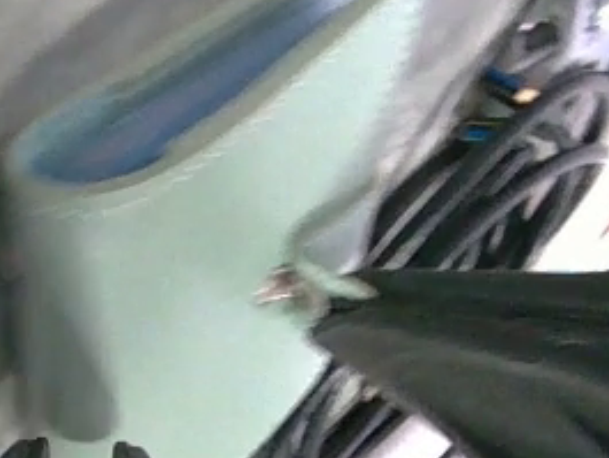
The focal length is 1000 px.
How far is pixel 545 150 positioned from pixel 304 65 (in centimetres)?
18.2

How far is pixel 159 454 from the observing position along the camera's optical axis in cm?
17.0

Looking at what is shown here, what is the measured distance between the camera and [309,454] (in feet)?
0.960

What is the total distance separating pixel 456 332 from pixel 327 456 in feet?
0.580

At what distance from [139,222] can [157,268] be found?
1.2 centimetres

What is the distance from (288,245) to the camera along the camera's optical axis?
6.52 inches

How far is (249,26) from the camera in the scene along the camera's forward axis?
0.150 meters

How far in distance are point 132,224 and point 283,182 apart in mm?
33

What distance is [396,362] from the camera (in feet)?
0.570

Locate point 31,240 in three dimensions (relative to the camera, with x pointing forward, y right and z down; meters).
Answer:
(0.120, -0.034, 0.001)

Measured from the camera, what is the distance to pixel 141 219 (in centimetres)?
12.4

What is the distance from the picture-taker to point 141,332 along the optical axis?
0.462ft

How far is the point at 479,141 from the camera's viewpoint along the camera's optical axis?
0.876 feet

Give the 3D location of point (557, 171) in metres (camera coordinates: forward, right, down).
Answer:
(0.290, 0.067, -0.015)

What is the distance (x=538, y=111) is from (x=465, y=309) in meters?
0.119

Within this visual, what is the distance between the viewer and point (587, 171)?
1.162 feet

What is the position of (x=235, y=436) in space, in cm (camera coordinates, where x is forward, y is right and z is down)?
(19.4, -1.4, 4.1)

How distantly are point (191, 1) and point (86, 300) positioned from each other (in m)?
0.043
